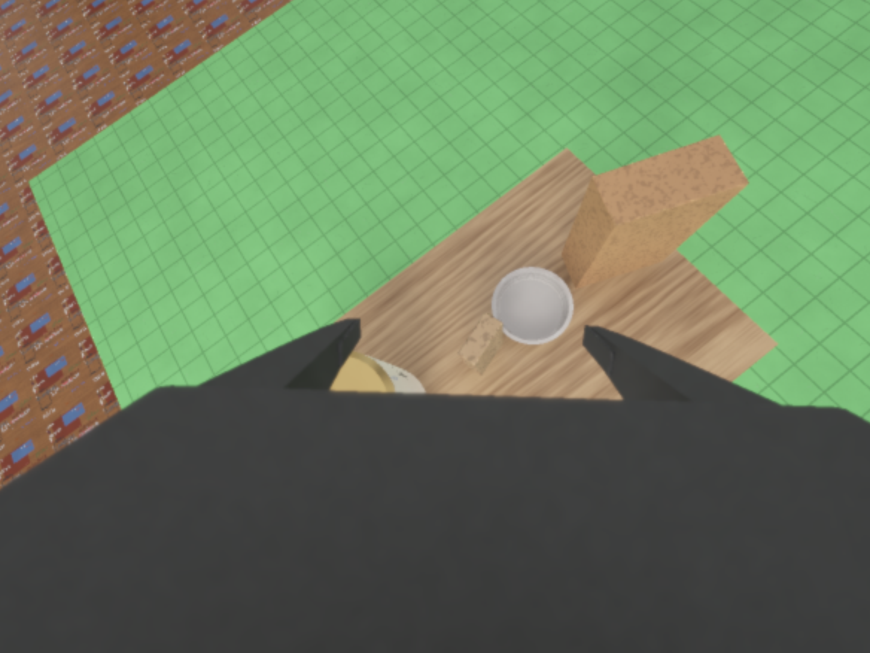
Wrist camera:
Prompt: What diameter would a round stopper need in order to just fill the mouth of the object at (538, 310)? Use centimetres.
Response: 6.0

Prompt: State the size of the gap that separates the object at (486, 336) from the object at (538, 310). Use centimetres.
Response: 0.6

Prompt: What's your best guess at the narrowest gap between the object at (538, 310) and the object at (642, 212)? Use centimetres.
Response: 1.1

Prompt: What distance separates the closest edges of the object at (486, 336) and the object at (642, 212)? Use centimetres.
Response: 8.1

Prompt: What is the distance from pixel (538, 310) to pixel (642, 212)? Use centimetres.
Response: 13.1

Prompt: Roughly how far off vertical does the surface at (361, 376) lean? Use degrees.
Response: 90

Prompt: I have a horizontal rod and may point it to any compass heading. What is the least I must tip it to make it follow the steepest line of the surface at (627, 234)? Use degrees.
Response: 90

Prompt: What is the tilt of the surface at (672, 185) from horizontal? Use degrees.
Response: 0

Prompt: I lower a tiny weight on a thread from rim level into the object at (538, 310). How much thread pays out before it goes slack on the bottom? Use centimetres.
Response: 1.5

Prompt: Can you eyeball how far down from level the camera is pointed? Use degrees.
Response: 75

